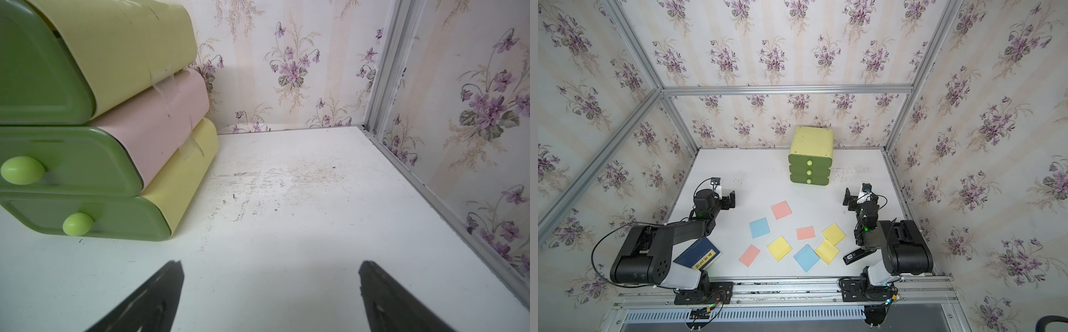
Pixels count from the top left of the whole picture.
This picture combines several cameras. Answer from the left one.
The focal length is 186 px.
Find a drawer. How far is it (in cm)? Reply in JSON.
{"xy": [86, 86], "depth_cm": 13.3}
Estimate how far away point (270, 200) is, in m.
0.284
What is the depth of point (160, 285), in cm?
8.5
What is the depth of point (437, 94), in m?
0.336
